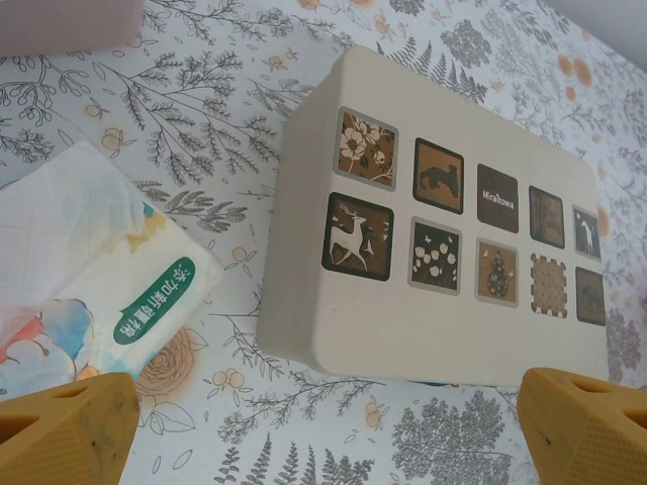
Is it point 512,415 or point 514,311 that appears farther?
point 512,415

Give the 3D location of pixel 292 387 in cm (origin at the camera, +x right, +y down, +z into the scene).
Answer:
(-1.7, 9.4, 25.9)

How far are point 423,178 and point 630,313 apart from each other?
0.42 meters

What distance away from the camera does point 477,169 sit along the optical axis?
0.825 feet

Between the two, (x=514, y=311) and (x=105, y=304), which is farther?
(x=514, y=311)

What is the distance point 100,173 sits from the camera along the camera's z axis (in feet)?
0.56

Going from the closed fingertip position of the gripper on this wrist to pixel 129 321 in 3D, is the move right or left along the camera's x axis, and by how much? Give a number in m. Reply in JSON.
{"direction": "left", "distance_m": 0.083}

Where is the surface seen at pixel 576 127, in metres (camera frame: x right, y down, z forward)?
(0.319, -0.143, 0.488)

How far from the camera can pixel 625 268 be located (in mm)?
487

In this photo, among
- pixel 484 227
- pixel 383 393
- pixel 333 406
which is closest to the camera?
pixel 484 227

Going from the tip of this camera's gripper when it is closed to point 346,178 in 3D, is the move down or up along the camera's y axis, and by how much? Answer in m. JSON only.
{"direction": "up", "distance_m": 0.068}

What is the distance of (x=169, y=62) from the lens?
256 millimetres

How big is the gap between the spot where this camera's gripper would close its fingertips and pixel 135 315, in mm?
112

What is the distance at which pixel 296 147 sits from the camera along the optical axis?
253 millimetres

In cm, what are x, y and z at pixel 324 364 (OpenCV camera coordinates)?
(0.2, 5.5, 18.1)

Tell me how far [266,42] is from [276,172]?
100 mm

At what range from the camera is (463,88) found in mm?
395

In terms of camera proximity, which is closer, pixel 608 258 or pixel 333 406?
pixel 333 406

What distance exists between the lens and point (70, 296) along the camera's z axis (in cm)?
15.6

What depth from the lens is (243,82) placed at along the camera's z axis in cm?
27.9

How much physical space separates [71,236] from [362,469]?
234mm

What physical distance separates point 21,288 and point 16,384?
0.116 feet

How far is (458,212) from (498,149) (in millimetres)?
65

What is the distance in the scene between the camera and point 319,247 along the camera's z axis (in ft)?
0.63

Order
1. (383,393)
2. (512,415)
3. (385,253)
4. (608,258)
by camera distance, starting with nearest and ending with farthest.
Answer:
(385,253) → (383,393) → (512,415) → (608,258)

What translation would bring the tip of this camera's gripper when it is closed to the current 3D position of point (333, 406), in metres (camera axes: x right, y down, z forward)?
(0.008, 0.077, 0.176)

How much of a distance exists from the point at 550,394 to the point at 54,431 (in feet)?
0.31
